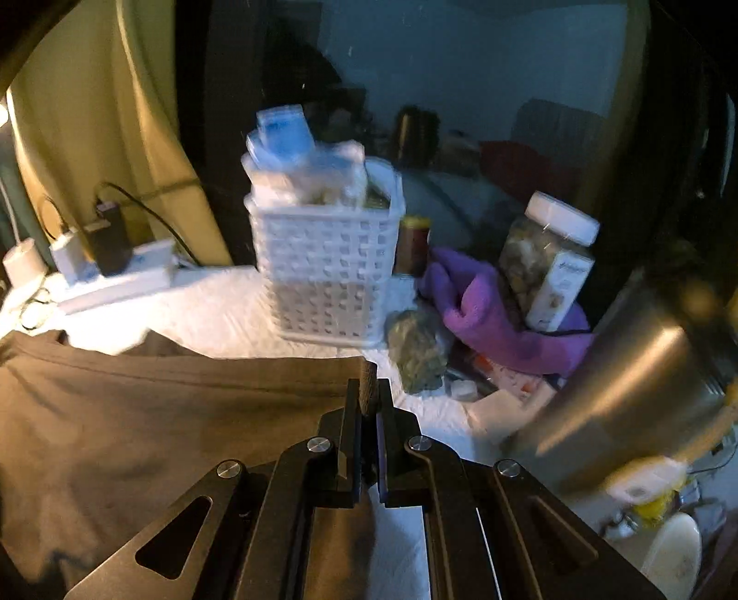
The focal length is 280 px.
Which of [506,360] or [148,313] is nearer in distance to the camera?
[506,360]

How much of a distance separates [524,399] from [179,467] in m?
0.238

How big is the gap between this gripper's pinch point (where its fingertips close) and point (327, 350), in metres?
0.097

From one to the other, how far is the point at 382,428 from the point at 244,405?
10.8cm

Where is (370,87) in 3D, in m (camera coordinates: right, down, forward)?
(0.005, -0.271, 0.255)

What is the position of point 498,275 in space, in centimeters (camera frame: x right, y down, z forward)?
(9.2, -2.9, 18.3)

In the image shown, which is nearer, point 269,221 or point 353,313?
point 269,221

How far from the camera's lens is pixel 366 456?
0.091 meters

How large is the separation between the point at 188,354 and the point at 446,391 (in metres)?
0.203

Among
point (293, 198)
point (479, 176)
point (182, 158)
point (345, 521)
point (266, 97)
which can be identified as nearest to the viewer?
point (345, 521)

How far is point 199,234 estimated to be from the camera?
0.252 m

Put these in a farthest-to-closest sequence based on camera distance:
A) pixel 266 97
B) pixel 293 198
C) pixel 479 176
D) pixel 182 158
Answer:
1. pixel 479 176
2. pixel 266 97
3. pixel 182 158
4. pixel 293 198

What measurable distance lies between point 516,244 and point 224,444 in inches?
10.06

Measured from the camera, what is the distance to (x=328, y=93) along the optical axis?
0.769 ft

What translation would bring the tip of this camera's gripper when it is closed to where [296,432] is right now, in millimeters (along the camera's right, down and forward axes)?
(-40, 27, 18)

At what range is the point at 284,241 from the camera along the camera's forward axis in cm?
16.6

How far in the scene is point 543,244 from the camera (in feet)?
0.605

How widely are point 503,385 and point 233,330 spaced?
0.732 feet

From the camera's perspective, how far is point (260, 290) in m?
0.267

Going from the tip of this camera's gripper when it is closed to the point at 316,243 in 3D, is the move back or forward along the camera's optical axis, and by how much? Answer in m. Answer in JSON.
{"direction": "forward", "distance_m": 0.036}

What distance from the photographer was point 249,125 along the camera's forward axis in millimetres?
216

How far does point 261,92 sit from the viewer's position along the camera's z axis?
0.200m

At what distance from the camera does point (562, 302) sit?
0.193 meters

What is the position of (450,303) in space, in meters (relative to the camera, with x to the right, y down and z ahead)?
(0.062, -0.011, 0.205)

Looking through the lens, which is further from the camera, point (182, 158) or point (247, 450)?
point (182, 158)

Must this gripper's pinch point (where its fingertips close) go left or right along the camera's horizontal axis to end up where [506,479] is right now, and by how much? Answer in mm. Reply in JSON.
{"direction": "right", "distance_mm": 36}

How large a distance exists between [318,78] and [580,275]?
310 mm
